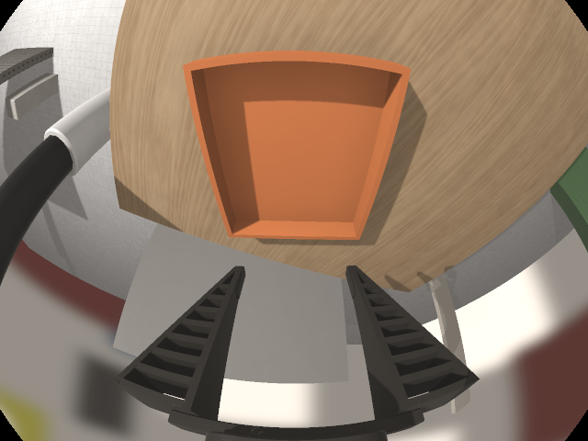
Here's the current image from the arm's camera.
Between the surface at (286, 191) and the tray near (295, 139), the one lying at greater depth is the surface at (286, 191).
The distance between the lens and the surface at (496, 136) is 17.5 cm.
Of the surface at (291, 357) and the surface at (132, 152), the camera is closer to the surface at (132, 152).
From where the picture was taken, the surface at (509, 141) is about 17.5 cm away.
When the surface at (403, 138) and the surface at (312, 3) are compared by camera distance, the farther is the surface at (403, 138).
